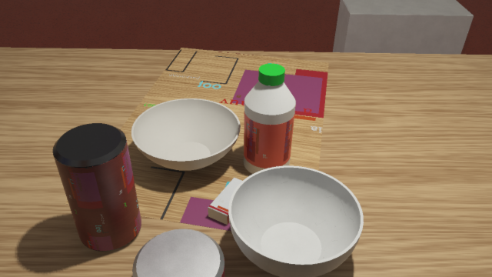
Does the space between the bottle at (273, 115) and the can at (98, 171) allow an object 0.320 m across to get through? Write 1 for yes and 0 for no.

0

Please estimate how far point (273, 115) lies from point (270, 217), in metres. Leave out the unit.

0.115

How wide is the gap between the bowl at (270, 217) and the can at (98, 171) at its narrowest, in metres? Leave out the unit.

0.098

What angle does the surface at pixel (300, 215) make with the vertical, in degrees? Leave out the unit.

52

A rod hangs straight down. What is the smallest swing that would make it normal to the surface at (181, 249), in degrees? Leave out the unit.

0

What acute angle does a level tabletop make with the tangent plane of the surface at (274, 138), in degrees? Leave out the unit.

90

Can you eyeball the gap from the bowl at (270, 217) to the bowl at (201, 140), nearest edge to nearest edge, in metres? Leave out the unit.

0.063

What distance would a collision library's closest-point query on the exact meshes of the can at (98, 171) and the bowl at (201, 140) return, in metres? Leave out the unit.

0.046

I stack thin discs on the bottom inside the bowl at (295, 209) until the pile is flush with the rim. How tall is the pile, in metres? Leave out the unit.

0.053

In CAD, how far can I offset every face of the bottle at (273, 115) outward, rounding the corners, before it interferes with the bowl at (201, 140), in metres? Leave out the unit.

0.005

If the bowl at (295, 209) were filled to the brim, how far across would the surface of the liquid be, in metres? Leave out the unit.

0.125

